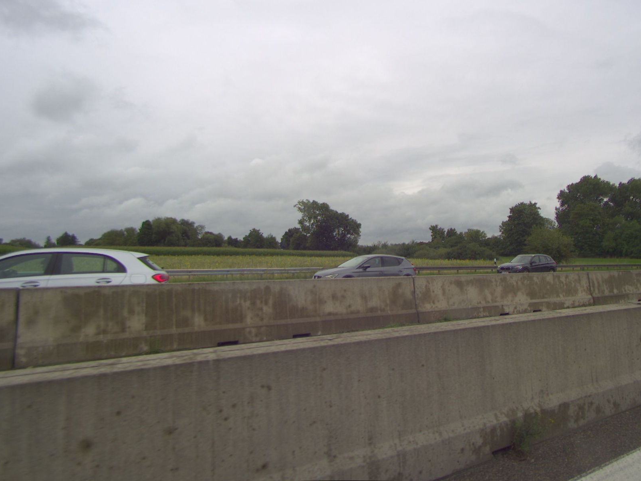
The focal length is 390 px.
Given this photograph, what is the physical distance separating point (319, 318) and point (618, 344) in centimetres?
412

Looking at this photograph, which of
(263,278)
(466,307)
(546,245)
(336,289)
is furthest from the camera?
(546,245)

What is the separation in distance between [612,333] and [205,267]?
645 centimetres

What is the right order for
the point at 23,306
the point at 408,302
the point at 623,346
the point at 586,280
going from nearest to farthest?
1. the point at 623,346
2. the point at 23,306
3. the point at 408,302
4. the point at 586,280

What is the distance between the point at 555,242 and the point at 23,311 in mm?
86866

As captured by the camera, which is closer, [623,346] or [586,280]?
[623,346]

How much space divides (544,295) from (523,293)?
76 centimetres

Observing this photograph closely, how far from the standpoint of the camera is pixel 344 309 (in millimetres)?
6789

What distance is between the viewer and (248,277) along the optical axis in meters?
6.18

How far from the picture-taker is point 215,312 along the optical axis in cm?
586

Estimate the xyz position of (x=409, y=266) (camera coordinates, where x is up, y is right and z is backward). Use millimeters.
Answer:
(-983, 3482, -15144)

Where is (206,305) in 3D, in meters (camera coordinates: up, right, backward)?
(-0.92, -1.65, -5.88)

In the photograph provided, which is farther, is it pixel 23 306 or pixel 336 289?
pixel 336 289

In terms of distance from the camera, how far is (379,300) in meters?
7.18

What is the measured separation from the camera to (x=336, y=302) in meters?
6.75

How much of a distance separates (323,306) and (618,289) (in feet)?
30.9

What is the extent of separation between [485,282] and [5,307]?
8.18m

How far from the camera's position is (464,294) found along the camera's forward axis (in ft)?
26.8

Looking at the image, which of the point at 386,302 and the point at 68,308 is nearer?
the point at 68,308

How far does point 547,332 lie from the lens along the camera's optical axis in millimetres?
3171

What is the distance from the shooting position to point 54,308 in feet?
16.7

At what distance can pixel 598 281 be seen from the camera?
10.4 m

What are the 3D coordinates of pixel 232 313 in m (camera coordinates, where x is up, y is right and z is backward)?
(-1.03, -1.30, -5.94)
